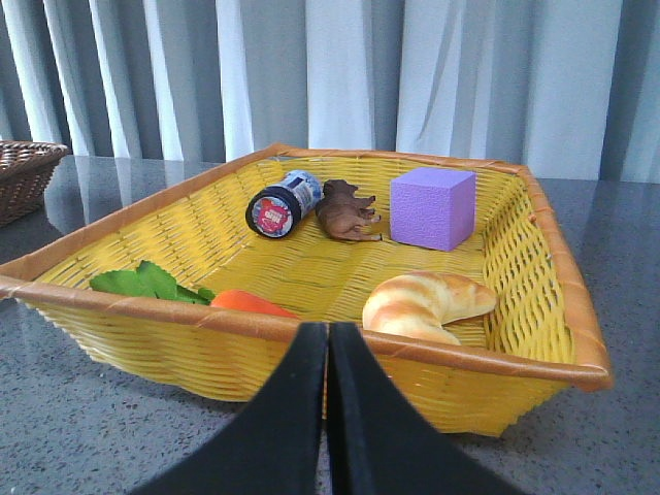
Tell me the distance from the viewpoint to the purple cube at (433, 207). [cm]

45.1

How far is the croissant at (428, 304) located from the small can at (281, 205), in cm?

20.3

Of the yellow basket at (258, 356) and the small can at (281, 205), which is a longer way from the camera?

small can

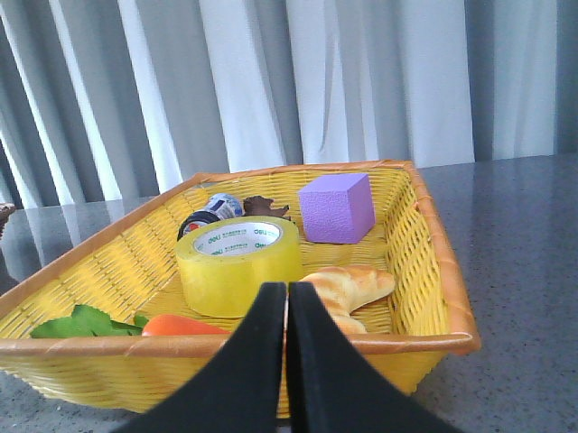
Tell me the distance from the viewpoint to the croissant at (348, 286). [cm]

32.5

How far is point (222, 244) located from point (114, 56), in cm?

51.4

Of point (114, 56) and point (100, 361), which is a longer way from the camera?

point (114, 56)

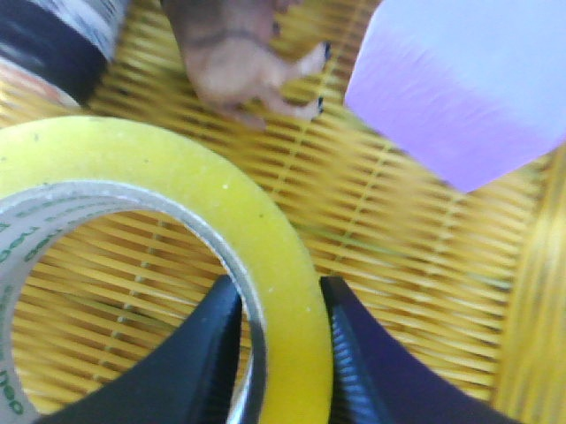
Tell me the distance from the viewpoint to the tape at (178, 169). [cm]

8.5

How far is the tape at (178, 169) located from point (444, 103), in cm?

8.7

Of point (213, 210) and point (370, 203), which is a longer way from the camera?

point (370, 203)

